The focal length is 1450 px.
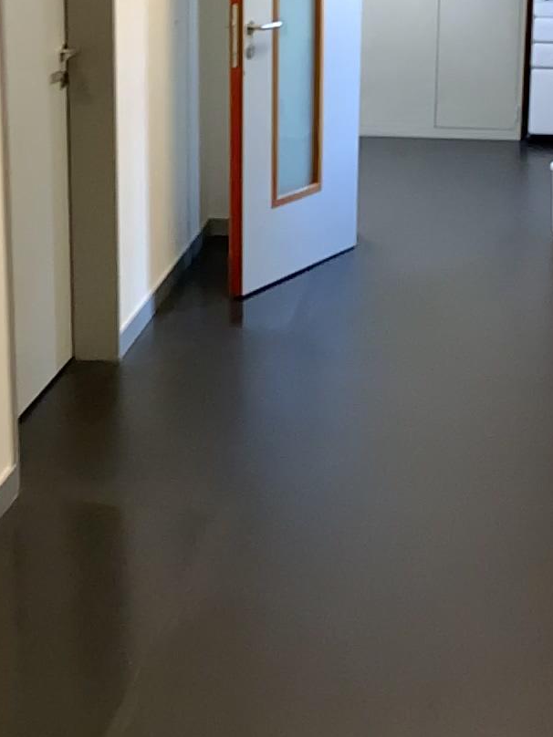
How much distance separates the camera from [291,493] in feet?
12.4

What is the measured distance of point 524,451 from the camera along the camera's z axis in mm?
4034

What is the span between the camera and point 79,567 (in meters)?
3.40

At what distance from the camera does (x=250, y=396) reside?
14.6ft

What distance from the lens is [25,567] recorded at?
3.39 metres

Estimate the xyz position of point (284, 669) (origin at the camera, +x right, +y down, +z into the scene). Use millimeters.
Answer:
(15, 592, 2994)

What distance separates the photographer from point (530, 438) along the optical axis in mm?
4123

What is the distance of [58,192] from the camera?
4.50 metres

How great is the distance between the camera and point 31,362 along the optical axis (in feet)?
14.6

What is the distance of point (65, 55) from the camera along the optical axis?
4.42 metres
